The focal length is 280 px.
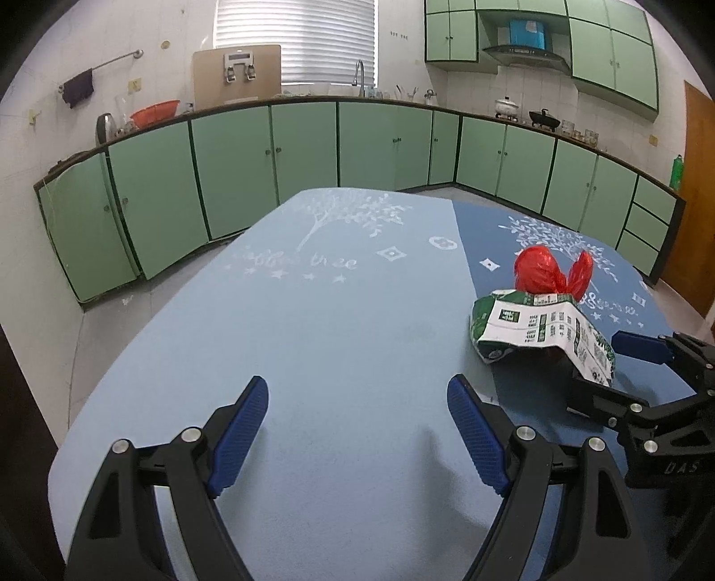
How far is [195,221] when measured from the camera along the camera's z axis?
3.932ft

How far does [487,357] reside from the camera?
157 mm

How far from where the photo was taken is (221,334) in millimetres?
184

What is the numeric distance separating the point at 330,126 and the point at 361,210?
139.4 centimetres

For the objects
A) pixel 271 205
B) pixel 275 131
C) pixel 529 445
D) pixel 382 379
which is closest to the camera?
pixel 529 445

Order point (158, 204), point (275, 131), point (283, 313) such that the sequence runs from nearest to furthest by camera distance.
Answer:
point (283, 313) → point (158, 204) → point (275, 131)

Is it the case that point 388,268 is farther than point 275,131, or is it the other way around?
point 275,131

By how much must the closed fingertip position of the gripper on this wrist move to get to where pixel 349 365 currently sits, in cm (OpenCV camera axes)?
(-0.5, 0.3, 3.6)

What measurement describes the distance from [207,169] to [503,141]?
2196 millimetres

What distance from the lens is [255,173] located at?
1.291 m

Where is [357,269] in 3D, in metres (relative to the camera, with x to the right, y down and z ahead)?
(-0.001, -0.032, 0.250)

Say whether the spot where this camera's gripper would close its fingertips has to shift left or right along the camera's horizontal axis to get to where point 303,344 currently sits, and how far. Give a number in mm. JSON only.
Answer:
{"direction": "left", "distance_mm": 36}

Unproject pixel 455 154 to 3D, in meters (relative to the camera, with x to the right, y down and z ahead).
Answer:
(0.905, -1.400, 2.163)

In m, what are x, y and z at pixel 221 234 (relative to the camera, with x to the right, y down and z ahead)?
(-0.759, -0.390, 1.362)

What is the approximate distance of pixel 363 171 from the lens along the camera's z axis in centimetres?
170.2

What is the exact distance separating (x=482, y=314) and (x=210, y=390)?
183 mm

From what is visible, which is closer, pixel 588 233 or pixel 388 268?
pixel 388 268

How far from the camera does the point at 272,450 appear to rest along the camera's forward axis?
0.121m

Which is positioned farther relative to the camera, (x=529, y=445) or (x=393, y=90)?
(x=393, y=90)

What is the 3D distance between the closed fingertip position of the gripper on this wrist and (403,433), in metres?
0.040

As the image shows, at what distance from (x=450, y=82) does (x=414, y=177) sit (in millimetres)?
1591

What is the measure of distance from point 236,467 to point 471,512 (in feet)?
0.345

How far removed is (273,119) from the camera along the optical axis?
1171 mm

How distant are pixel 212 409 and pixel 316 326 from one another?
0.302 feet

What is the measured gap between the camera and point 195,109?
1021 millimetres

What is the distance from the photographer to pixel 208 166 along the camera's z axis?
1.104 meters

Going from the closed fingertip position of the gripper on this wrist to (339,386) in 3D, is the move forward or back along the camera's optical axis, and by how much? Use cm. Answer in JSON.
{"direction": "forward", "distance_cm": 2.4}
